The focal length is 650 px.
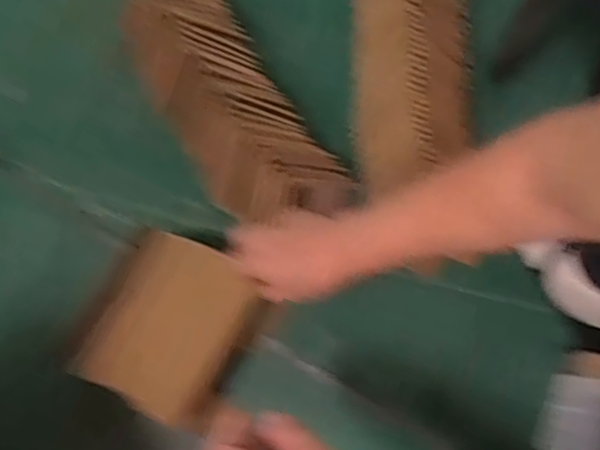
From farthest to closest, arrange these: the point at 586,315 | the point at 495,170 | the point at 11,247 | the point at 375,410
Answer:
the point at 11,247
the point at 375,410
the point at 586,315
the point at 495,170

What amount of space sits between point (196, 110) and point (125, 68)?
14.0 cm

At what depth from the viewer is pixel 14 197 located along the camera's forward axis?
783mm

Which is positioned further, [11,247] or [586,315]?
[11,247]

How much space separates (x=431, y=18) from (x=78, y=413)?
592 mm

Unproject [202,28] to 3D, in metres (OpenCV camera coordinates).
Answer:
(-0.105, -0.215, 0.713)

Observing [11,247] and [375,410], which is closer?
[375,410]

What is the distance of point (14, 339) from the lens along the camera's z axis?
2.482ft

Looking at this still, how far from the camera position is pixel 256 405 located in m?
0.674

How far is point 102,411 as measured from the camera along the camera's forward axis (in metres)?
0.765

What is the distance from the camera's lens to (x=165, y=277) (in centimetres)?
71.8

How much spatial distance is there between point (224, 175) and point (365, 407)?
0.930 feet

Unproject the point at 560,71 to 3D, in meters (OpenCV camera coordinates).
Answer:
(0.291, -0.172, 0.701)

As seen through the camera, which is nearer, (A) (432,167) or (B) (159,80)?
(A) (432,167)

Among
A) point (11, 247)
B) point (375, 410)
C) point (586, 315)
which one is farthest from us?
point (11, 247)

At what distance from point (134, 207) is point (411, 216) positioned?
15.46 inches

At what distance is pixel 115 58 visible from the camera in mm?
776

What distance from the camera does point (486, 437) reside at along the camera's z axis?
64.1 cm

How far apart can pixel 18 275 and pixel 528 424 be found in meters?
0.585

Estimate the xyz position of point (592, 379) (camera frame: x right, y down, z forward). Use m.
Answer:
(0.268, 0.143, 0.577)

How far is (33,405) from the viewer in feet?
2.442

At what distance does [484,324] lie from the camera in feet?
2.220

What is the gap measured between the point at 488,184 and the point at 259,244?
243 mm
